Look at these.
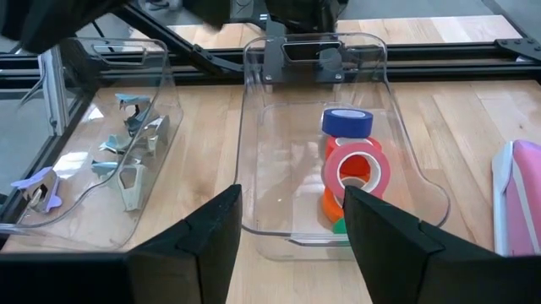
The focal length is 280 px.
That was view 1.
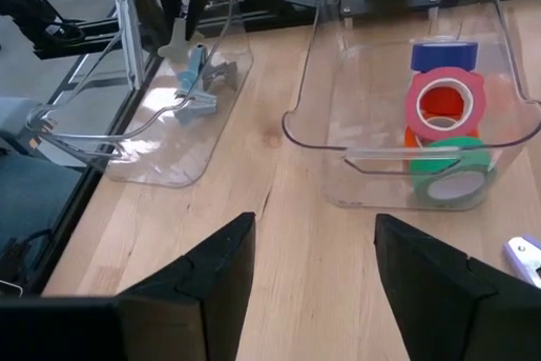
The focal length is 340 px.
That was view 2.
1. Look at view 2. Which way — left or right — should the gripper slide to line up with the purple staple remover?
Right.
